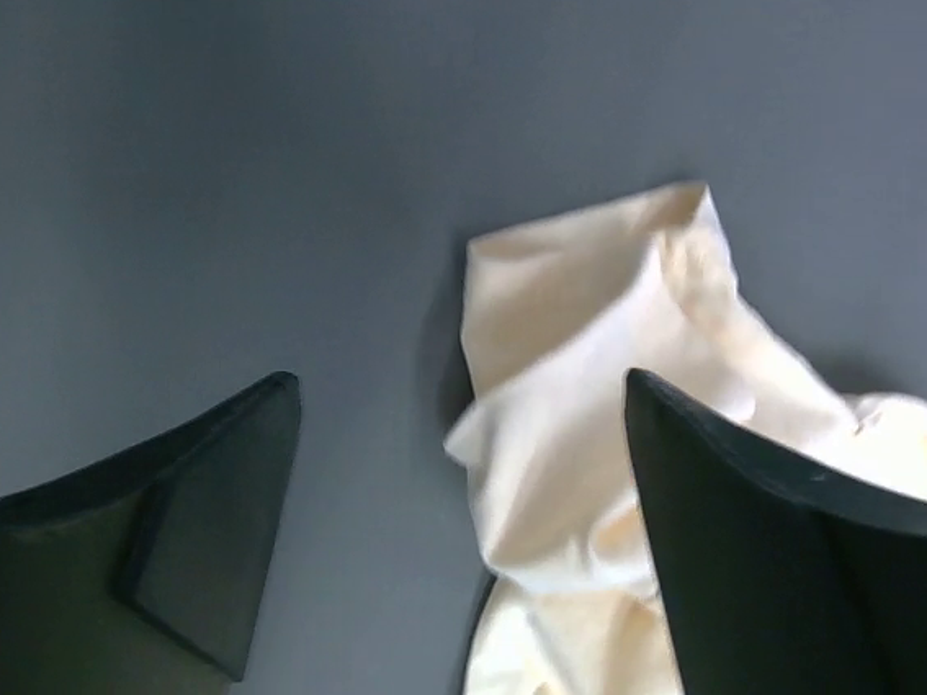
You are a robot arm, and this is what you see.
- Do you know how far the fingertips are from the cloth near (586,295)? A rough figure will do.
- 3 inches
